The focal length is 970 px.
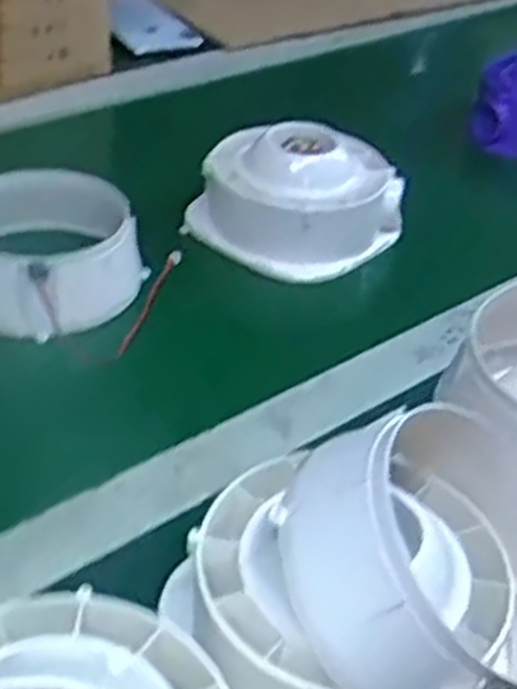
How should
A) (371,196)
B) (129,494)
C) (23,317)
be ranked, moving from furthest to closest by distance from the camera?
(371,196)
(23,317)
(129,494)

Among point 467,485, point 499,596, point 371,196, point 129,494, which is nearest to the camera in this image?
point 499,596

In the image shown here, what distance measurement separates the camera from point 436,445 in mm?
434

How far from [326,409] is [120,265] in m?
0.161

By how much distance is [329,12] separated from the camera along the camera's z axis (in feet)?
3.854

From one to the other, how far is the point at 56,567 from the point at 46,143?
550 mm

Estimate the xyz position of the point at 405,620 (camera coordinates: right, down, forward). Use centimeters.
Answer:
(5.0, 9.4, 32.8)

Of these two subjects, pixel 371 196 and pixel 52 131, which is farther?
pixel 52 131

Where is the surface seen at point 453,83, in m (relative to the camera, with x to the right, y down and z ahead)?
(0.249, -0.332, 1.235)

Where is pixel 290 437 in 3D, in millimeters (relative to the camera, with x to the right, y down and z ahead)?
(18, 51, 529)

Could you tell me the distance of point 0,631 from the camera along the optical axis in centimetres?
36.1

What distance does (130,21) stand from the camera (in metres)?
0.987

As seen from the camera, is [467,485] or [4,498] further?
[4,498]

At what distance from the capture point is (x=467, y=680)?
330mm

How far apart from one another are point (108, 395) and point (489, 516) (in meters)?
0.465

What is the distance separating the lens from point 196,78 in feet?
3.162

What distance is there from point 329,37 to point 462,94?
304 mm

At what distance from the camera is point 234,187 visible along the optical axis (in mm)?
674

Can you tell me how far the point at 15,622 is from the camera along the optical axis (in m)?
0.365

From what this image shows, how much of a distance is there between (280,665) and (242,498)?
0.272 ft

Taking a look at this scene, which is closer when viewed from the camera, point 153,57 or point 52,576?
point 52,576

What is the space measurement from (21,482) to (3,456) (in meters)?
0.029

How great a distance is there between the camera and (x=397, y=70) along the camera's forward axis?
4.101 feet
